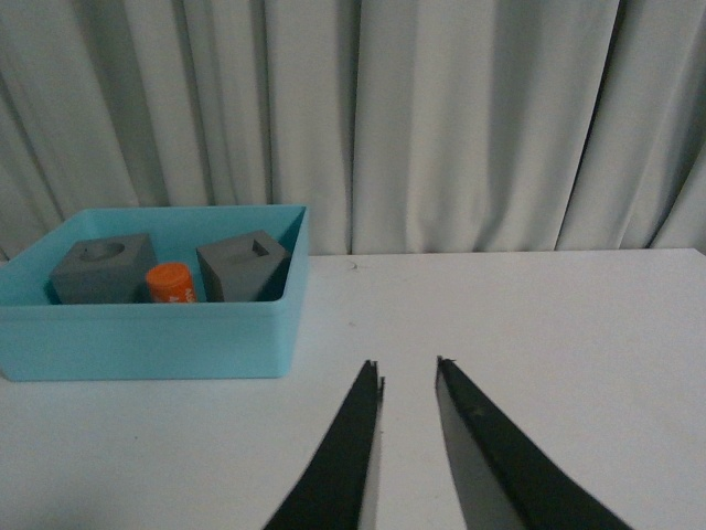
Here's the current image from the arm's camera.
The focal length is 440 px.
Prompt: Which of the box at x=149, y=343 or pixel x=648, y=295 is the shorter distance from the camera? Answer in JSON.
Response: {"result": "box at x=149, y=343"}

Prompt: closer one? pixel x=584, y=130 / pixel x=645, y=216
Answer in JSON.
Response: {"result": "pixel x=584, y=130"}

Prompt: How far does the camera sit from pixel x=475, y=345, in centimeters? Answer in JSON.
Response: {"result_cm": 51.1}

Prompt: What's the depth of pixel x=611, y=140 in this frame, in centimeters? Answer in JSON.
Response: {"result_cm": 57.7}

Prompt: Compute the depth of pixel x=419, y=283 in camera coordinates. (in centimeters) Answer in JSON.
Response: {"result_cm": 62.4}

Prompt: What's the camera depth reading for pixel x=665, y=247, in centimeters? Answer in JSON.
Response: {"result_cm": 69.8}

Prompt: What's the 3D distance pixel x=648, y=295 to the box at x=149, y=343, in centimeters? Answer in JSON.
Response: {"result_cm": 62.2}

